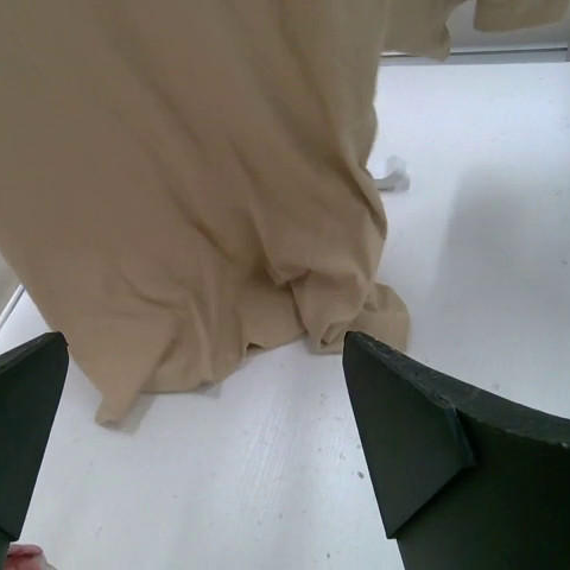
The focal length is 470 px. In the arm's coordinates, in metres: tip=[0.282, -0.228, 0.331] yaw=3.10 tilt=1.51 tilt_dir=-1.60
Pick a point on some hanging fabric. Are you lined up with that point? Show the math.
Hanging fabric: pixel (169, 177)
Going straight down, the gripper lands at: (326, 514)
Offset right in the picture ≈ -0.073 m
Offset up in the picture ≈ 0.227 m
Picture right, in the arm's axes = (cos(yaw), sin(yaw)) = (cos(3.10), sin(3.10)) = (-0.999, 0.042)
Picture up, in the arm's axes = (-sin(yaw), cos(yaw)) = (-0.042, -0.999)
Move = offset right × picture right + offset up × picture up = -0.073 × (-0.999, 0.042) + 0.227 × (-0.042, -0.999) = (0.063, -0.230) m
Target = tip + move = (0.282, -0.228) + (0.063, -0.230) = (0.345, -0.458) m
Length of the move = √(0.063² + (-0.230)²) = 0.238 m
Lined up (within 0.02 m)? 0.238 ≥ 0.02, so no
